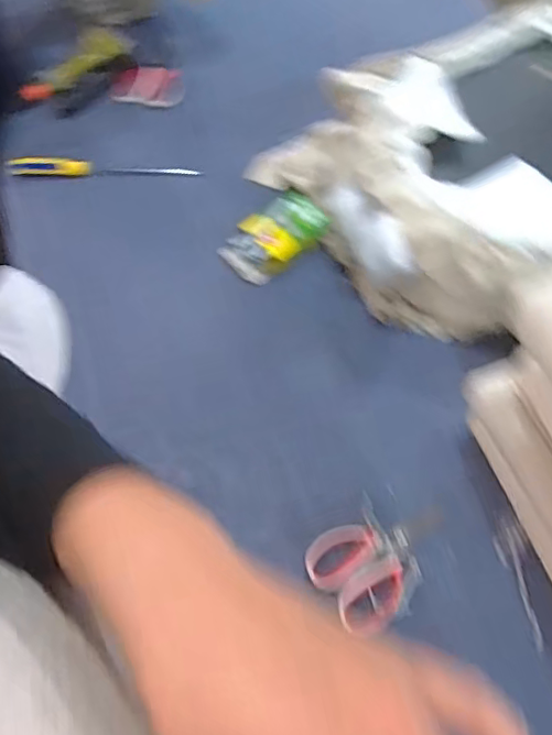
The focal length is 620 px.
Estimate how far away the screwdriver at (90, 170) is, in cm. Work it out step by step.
Edge pixels: (5, 166), (200, 172)
True size across the line of sight ≈ 32.7 cm
Size in the image = √((200 - 5)² + (172 - 166)²) = 195 px
Depth = focal length · true size / size in the image = 620 · 32.7 / 195 = 104.0 cm
